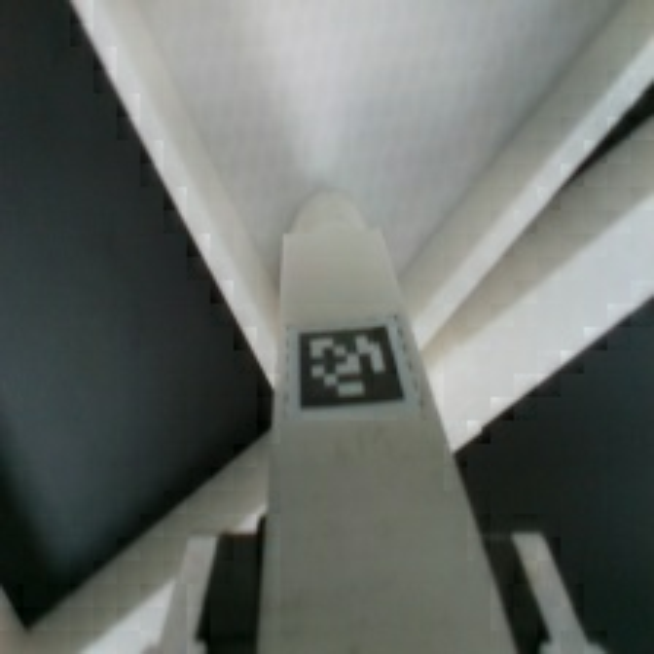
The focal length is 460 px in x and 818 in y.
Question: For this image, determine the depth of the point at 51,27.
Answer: approx. 0.154 m

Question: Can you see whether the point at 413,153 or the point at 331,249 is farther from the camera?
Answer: the point at 413,153

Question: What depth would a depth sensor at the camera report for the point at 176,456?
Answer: approx. 0.191 m

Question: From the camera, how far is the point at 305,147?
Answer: approx. 0.164 m

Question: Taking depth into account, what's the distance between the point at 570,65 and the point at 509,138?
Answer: approx. 0.024 m

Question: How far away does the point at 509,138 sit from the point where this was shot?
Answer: approx. 0.167 m

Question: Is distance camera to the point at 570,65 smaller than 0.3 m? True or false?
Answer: true

